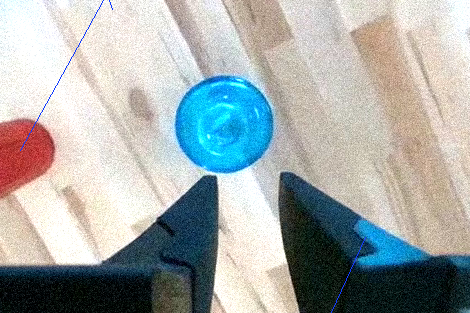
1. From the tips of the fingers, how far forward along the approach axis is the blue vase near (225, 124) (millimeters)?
131
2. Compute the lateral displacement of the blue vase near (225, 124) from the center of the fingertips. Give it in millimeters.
left 3
